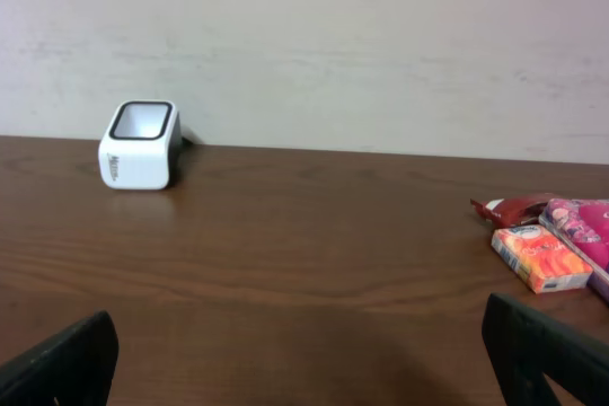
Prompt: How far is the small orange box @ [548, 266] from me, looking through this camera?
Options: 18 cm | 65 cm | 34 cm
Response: 34 cm

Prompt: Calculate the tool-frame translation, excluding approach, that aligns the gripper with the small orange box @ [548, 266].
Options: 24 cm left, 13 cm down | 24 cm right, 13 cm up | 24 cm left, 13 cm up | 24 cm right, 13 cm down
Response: 24 cm right, 13 cm down

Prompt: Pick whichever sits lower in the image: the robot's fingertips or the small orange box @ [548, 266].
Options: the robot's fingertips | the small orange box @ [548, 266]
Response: the robot's fingertips

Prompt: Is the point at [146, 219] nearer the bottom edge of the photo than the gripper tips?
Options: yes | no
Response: no

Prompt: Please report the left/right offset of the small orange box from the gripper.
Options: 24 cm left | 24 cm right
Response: 24 cm right

